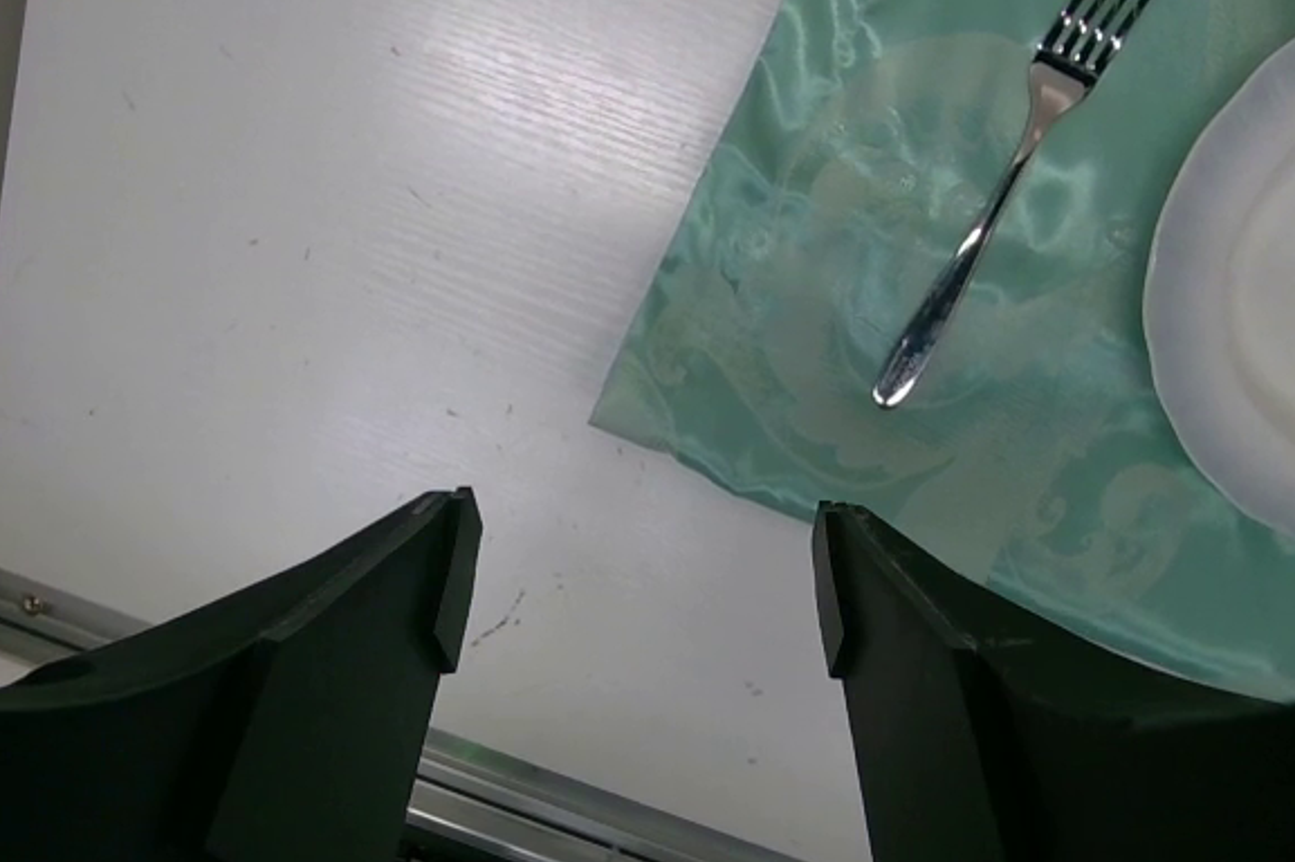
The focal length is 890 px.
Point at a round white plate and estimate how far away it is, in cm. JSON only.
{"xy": [1271, 263], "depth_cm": 33.8}
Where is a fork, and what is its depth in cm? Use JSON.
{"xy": [1087, 34], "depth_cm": 32.3}
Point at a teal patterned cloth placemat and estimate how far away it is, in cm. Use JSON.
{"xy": [1031, 465], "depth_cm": 36.8}
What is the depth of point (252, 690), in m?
0.079
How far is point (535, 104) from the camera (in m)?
0.350
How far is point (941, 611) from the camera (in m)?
0.094
